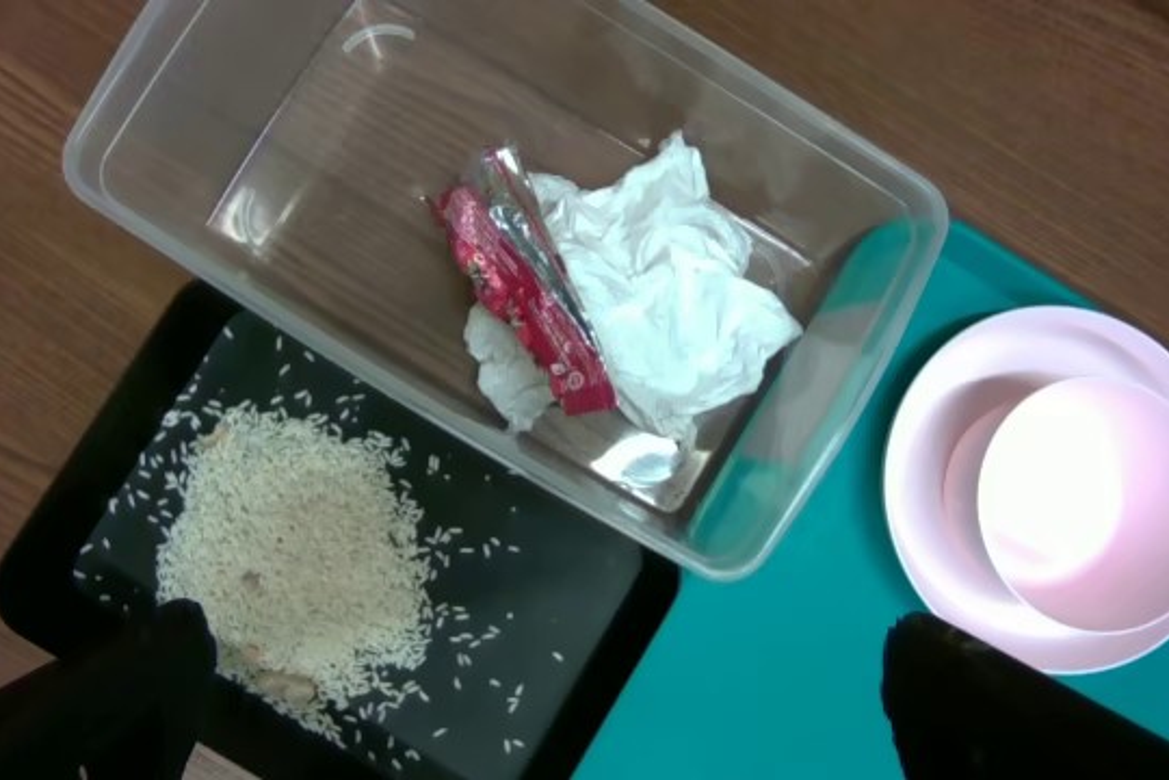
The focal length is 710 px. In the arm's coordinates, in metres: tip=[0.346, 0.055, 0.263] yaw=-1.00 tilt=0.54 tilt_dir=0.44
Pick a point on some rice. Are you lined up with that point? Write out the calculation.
Rice: pixel (299, 551)
Going straight down, the gripper lands at: (511, 498)
Offset right in the picture ≈ -0.106 m
Offset up in the picture ≈ -0.028 m
Picture right, in the arm's axes = (cos(yaw), sin(yaw)) = (cos(-1.00), sin(-1.00)) = (0.540, -0.841)
Picture up, in the arm's axes = (-sin(yaw), cos(yaw)) = (0.841, 0.540)
Move = offset right × picture right + offset up × picture up = -0.106 × (0.540, -0.841) + (-0.028) × (0.841, 0.540) = (-0.081, 0.074) m
Goal = tip + move = (0.346, 0.055) + (-0.081, 0.074) = (0.265, 0.129) m
Distance to move = √((-0.081)² + 0.074²) = 0.110 m
Lined up (within 0.02 m)? 0.110 ≥ 0.02, so no
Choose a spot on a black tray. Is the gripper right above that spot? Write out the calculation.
Black tray: pixel (96, 540)
Going straight down, the gripper lands at: (511, 498)
Offset right in the picture ≈ -0.207 m
Offset up in the picture ≈ -0.023 m
Picture right, in the arm's axes = (cos(yaw), sin(yaw)) = (cos(-1.00), sin(-1.00)) = (0.540, -0.841)
Picture up, in the arm's axes = (-sin(yaw), cos(yaw)) = (0.841, 0.540)
Move = offset right × picture right + offset up × picture up = -0.207 × (0.540, -0.841) + (-0.023) × (0.841, 0.540) = (-0.131, 0.162) m
Goal = tip + move = (0.346, 0.055) + (-0.131, 0.162) = (0.215, 0.217) m
Distance to move = √((-0.131)² + 0.162²) = 0.208 m
Lined up (within 0.02 m)? 0.208 ≥ 0.02, so no
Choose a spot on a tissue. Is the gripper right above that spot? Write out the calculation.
Tissue: pixel (670, 282)
Going straight down, the gripper lands at: (511, 498)
Offset right in the picture ≈ 0.074 m
Offset up in the picture ≈ 0.107 m
Picture right, in the arm's axes = (cos(yaw), sin(yaw)) = (cos(-1.00), sin(-1.00)) = (0.540, -0.841)
Picture up, in the arm's axes = (-sin(yaw), cos(yaw)) = (0.841, 0.540)
Move = offset right × picture right + offset up × picture up = 0.074 × (0.540, -0.841) + 0.107 × (0.841, 0.540) = (0.130, -0.004) m
Goal = tip + move = (0.346, 0.055) + (0.130, -0.004) = (0.476, 0.051) m
Distance to move = √(0.130² + (-0.004)²) = 0.130 m
Lined up (within 0.02 m)? 0.130 ≥ 0.02, so no
